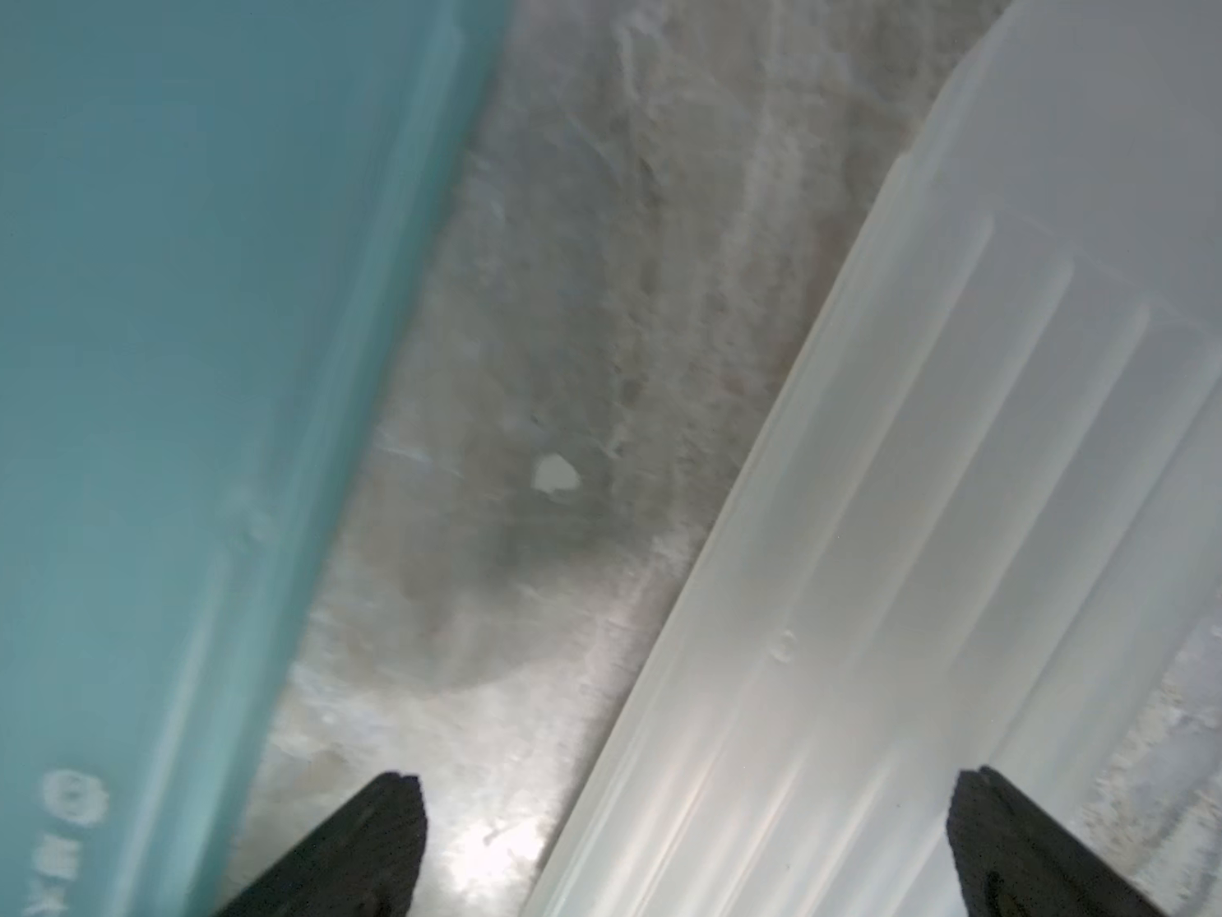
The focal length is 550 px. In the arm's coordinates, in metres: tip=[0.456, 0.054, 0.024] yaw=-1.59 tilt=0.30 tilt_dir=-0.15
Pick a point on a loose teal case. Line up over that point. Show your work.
Loose teal case: at (85, 340)
Going straight down, the gripper lands at: (664, 735)
Gap right in the image ~ -0.099 m
Gap up in the image ~ 0.074 m
Image right, in the arm's axes = (cos(yaw), sin(yaw)) = (cos(-1.59), sin(-1.59)) = (-0.019, -1.000)
Image up, in the arm's axes = (-sin(yaw), cos(yaw)) = (1.000, -0.019)
Move = gap right * image right + gap up * image up = -0.099 * (-0.019, -1.000) + 0.074 * (1.000, -0.019) = (0.076, 0.098) m
Goal = tip + move = (0.456, 0.054) + (0.076, 0.098) = (0.532, 0.152) m
Distance to move = sqrt(0.076**2 + 0.098**2) = 0.124 m
Lined up to begin with (within 0.02 m)? 0.124 >= 0.02, so no
